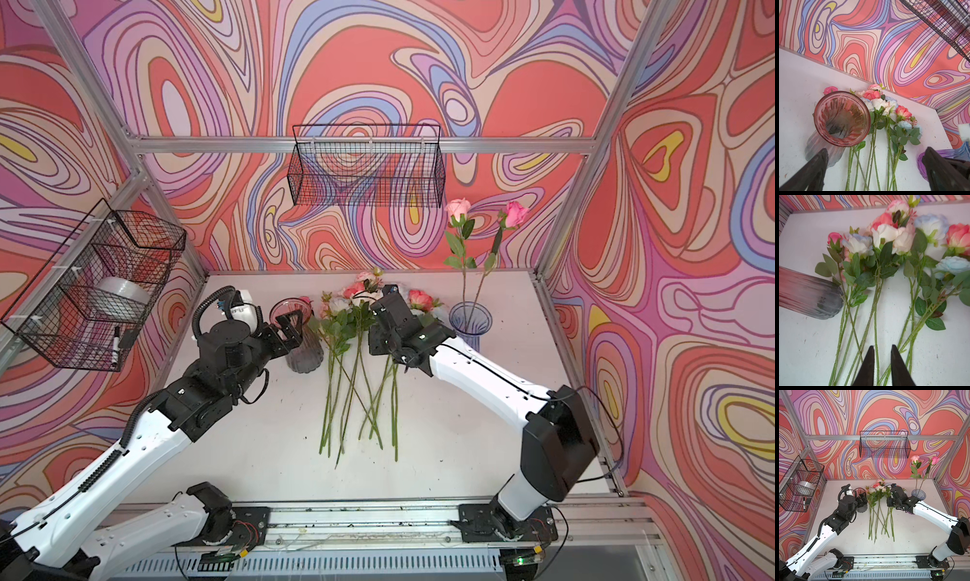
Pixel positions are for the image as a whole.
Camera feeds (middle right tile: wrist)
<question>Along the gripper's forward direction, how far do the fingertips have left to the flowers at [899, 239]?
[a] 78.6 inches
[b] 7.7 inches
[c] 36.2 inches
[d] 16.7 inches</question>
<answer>b</answer>
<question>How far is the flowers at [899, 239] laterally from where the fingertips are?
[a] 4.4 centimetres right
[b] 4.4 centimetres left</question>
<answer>a</answer>
